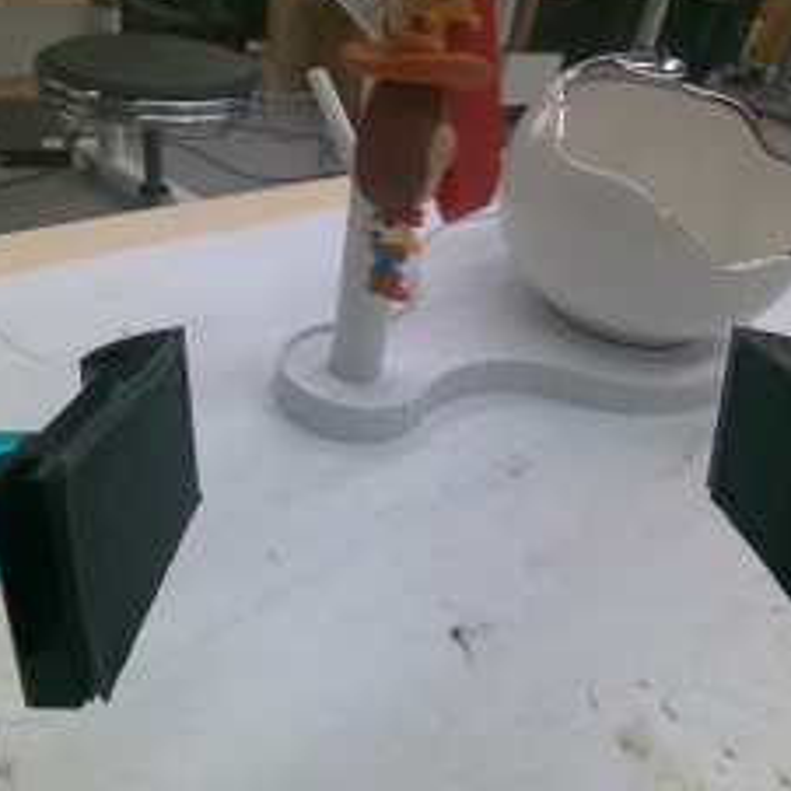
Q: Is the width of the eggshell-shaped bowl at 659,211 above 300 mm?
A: No.
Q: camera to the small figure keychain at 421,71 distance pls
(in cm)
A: ~19.3 cm.
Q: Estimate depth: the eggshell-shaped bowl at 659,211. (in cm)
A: ~27.5 cm.
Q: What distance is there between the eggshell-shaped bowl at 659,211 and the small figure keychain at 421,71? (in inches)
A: ~4.9 in.
